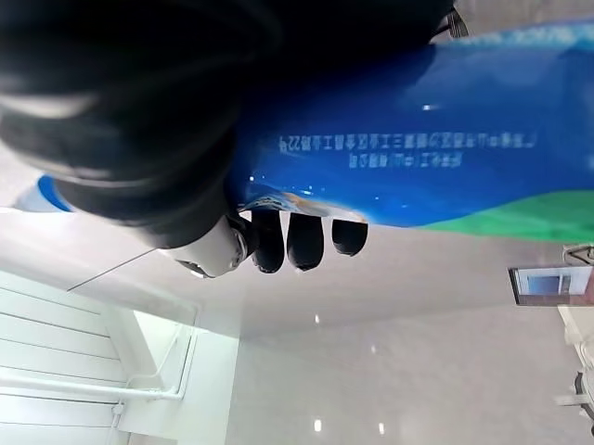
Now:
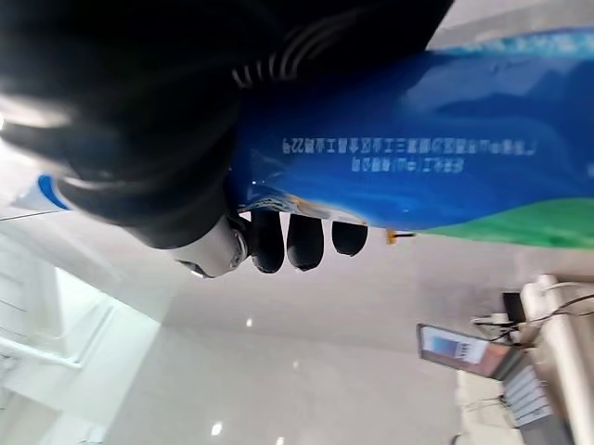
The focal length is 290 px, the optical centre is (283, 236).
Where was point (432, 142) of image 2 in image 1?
moved
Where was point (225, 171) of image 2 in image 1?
on the gripper
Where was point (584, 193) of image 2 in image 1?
on the gripper
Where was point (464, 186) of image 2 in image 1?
on the gripper
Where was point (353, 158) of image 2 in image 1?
moved
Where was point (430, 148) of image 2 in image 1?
moved
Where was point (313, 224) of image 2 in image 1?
on the gripper
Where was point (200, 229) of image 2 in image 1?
on the gripper
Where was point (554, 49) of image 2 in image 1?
on the gripper
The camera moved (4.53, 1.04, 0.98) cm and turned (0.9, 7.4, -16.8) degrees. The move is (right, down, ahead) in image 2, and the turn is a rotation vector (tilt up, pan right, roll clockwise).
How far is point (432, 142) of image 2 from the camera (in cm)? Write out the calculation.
Match in image 1: it moved, so can't triangulate
Depth ≈ 7.2 cm
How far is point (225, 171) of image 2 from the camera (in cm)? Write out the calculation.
Match in image 1: it moves with the camera, so can't triangulate
Depth ≈ 8.4 cm
